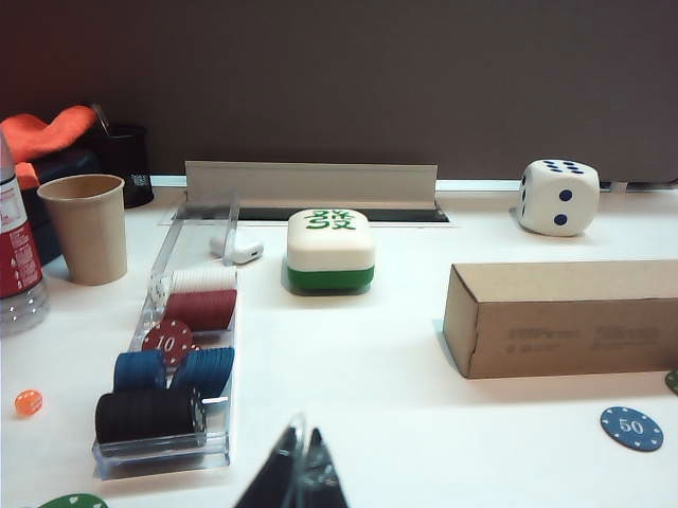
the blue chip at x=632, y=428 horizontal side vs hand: right
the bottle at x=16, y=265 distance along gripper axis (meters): 0.27
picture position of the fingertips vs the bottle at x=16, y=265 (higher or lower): lower
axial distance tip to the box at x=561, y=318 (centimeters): 22
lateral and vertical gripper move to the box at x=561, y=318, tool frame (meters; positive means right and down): [0.16, 0.13]
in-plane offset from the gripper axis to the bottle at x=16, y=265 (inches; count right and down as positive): [-10, 4]
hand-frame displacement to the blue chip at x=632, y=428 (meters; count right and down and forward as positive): [0.20, 0.18, 0.17]
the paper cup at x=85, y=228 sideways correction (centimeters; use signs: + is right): -24
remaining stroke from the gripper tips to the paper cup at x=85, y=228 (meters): 0.33
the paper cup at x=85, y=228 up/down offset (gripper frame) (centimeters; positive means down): 11
